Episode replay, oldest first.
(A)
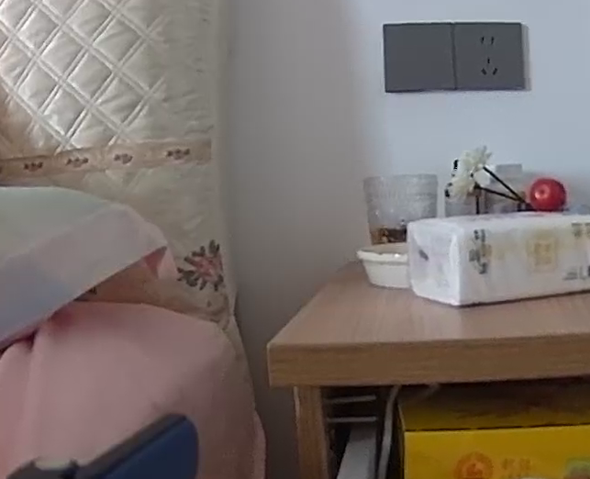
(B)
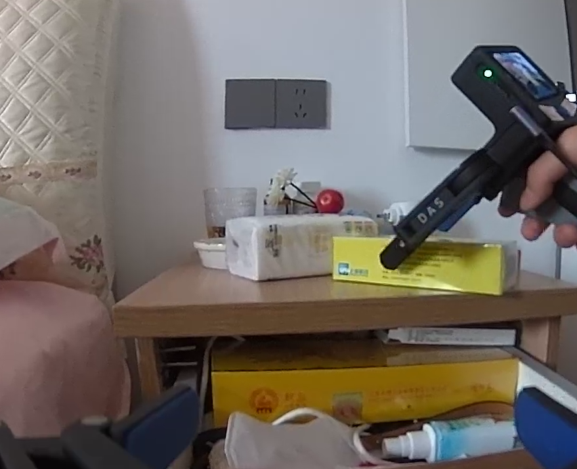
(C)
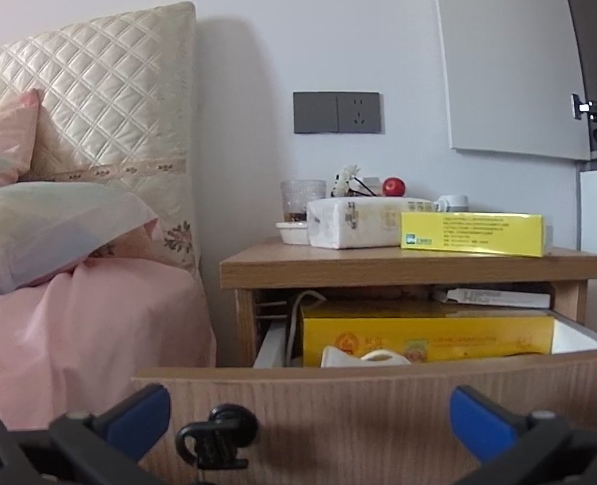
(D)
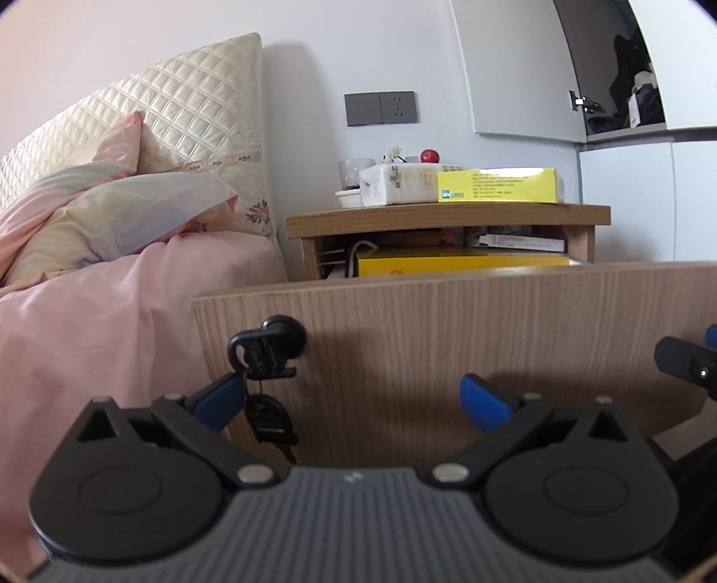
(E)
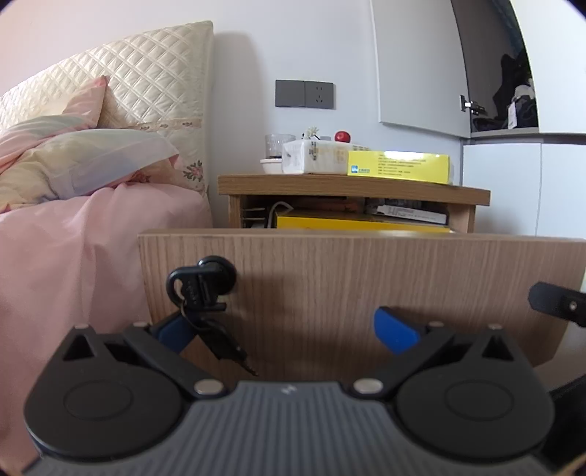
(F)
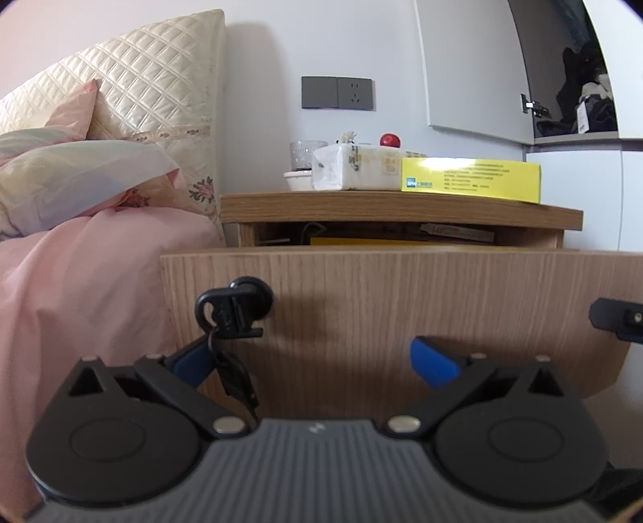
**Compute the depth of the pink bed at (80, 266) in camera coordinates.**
178 millimetres

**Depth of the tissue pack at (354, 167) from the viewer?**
322 millimetres

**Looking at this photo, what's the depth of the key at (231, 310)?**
127 millimetres

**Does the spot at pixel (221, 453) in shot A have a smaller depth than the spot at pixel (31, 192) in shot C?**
No

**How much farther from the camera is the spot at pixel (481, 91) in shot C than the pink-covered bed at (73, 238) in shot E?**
621 millimetres

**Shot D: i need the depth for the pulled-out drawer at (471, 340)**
151 millimetres

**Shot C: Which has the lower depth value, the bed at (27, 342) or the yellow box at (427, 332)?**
The bed

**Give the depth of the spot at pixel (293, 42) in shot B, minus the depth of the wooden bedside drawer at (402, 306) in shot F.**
655 millimetres

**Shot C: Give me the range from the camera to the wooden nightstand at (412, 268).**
378 millimetres

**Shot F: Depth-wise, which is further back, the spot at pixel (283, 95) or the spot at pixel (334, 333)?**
The spot at pixel (283, 95)

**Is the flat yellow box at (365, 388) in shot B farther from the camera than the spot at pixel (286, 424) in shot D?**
Yes

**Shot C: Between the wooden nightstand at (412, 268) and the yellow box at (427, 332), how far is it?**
66 millimetres

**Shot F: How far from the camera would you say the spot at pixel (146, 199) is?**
515 millimetres

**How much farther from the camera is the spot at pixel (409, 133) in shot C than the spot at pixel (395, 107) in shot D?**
123 millimetres

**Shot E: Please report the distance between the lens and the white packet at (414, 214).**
398 millimetres

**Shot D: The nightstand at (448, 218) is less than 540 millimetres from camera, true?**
Yes

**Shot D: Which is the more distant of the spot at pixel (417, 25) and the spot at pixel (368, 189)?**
The spot at pixel (417, 25)

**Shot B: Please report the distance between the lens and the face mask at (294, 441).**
316 millimetres

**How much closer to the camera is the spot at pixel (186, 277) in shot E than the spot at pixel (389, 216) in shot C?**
366 millimetres

